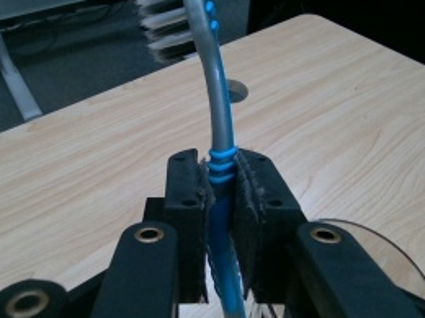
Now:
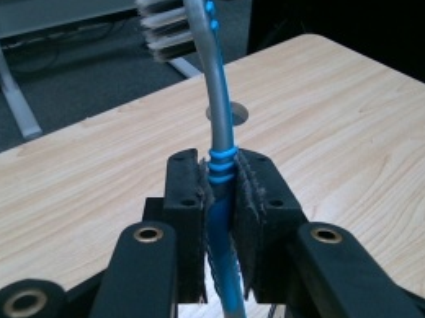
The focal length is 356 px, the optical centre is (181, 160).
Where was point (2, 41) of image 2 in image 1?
[0, 23]
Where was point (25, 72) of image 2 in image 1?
[24, 55]
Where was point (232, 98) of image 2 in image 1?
[233, 79]
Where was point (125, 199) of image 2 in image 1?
[131, 171]
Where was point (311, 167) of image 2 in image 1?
[307, 140]
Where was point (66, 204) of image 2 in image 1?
[76, 175]
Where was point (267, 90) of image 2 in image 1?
[266, 69]
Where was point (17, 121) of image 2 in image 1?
[17, 104]
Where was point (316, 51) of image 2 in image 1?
[314, 31]
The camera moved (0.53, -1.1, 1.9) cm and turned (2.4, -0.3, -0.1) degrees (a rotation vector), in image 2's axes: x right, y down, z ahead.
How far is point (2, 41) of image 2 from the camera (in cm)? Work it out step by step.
Match in image 1: (0, 23)
Lens distortion: small
With the camera's turn undone = (0, 23) rotated by (-2.4, 0.3, 0.1) degrees = (5, 40)
Shift in x = 5 − 2 = 3 px, too small to triangulate
Estimated depth ≈ 174.5 cm
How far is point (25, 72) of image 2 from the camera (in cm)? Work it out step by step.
Match in image 1: (24, 55)
Lens distortion: small
With the camera's turn undone = (24, 55) rotated by (-2.4, 0.3, 0.1) degrees = (28, 71)
Shift in x = 28 − 25 = 3 px, too small to triangulate
Estimated depth ≈ 166.7 cm
